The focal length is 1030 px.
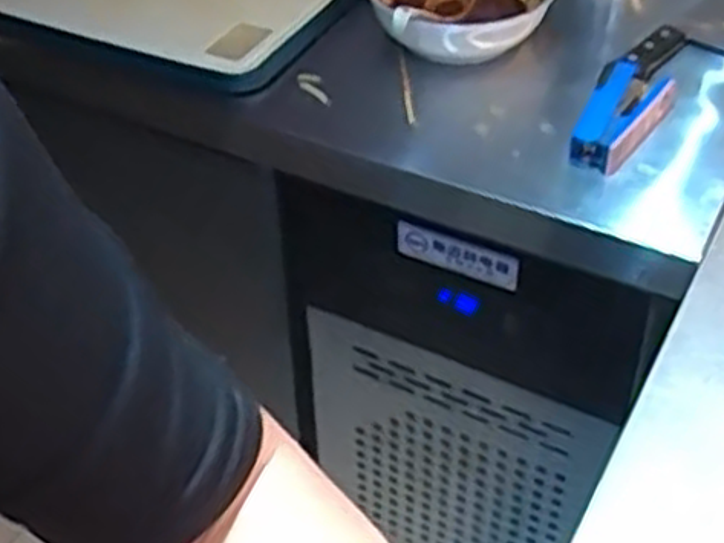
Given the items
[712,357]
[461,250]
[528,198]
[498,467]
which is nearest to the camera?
[712,357]

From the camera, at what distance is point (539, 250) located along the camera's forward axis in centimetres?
80.8

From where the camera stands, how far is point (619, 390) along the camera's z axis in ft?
2.903

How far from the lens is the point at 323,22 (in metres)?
0.933

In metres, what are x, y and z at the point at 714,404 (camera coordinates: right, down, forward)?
(0.221, 0.083, 0.659)

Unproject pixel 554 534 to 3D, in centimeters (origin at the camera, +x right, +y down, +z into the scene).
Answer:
(19.0, 25.8, 104.6)

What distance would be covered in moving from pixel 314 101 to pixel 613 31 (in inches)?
12.70

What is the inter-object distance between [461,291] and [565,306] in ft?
0.321

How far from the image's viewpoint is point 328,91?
0.889m

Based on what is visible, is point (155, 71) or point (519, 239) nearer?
point (519, 239)

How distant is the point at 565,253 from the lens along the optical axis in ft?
2.601

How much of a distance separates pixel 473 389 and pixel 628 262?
0.861 feet

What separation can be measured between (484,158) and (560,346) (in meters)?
0.177

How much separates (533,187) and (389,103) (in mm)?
151

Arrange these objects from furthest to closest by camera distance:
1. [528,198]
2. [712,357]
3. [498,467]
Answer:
[498,467], [528,198], [712,357]

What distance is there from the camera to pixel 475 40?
896mm

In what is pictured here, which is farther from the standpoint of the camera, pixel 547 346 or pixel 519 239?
pixel 547 346

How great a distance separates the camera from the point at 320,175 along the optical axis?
0.887 metres

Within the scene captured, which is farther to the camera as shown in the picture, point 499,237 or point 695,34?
point 695,34

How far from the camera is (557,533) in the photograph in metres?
1.041

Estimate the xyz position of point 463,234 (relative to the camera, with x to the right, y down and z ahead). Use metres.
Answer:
(0.083, -0.031, 0.848)

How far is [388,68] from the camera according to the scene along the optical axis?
2.923 feet

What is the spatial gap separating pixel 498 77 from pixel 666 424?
0.388 meters
